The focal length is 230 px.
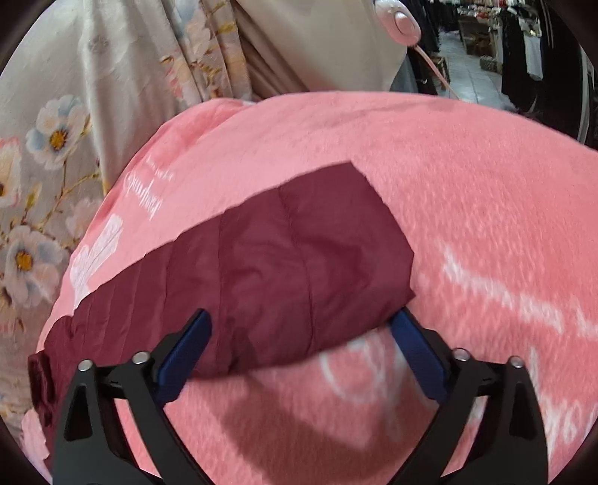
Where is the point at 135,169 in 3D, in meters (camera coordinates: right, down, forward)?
(-0.386, -0.177, 0.431)

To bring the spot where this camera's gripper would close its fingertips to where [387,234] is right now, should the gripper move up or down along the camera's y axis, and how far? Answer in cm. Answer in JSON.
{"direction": "up", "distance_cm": 4.2}

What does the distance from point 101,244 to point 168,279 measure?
34.6 centimetres

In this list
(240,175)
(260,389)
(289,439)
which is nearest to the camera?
(289,439)

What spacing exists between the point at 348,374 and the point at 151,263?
22.8 centimetres

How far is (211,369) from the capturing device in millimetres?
131

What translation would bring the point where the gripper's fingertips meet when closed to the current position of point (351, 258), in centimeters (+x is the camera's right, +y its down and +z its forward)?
(3.0, -2.8, 0.2)

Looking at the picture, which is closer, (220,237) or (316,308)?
(316,308)

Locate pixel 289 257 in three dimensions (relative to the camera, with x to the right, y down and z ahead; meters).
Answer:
(-0.005, 0.009, 0.151)

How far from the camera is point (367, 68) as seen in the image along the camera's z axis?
478 millimetres

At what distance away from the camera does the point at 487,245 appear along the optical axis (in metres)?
0.106

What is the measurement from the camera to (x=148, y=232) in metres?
0.281

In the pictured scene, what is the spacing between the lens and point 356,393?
97 millimetres

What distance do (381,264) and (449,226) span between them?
0.055 m

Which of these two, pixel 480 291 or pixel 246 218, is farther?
pixel 246 218

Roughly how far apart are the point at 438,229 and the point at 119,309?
12.48 inches

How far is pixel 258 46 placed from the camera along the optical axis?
410 millimetres

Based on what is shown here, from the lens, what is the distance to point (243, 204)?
0.206 meters

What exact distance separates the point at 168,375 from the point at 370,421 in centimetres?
9.5

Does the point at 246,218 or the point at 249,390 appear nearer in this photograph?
the point at 249,390

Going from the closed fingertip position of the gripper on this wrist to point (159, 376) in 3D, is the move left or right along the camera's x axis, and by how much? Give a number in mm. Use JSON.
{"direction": "left", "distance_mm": 51}

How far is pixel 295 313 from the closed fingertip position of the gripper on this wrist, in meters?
0.005

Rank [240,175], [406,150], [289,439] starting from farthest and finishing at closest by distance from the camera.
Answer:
[240,175], [406,150], [289,439]

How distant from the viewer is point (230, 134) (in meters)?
0.355

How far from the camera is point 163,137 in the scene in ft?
1.428

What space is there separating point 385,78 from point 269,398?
73.2cm

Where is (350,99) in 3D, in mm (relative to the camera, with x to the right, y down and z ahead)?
(75, -203, 276)
